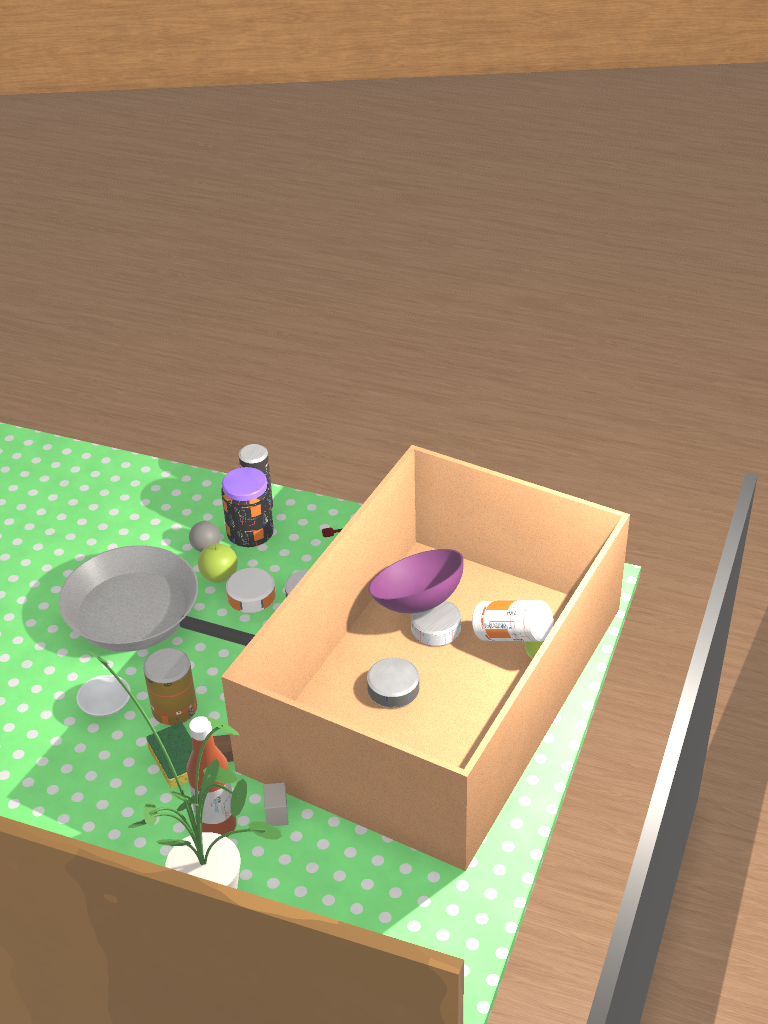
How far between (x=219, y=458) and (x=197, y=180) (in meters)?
1.47

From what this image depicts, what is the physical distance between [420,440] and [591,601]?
158.6cm

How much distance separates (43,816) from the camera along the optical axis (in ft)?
7.42

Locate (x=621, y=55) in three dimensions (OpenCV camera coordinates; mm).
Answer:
(873, -1679, 5452)

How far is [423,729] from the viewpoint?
7.753ft

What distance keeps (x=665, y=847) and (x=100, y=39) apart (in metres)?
4.11

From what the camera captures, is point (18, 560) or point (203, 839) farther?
point (18, 560)

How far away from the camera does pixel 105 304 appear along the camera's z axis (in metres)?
4.41

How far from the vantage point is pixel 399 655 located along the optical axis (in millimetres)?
2484

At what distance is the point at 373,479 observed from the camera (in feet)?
12.38

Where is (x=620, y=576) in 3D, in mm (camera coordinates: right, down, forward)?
(396, 108, 2484)

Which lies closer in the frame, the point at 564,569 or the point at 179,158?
the point at 564,569

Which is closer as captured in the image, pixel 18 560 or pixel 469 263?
pixel 18 560

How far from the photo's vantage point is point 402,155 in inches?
198.26

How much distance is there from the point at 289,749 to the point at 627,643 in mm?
1324

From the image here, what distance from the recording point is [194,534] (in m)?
2.66

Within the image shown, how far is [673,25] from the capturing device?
5.38 m
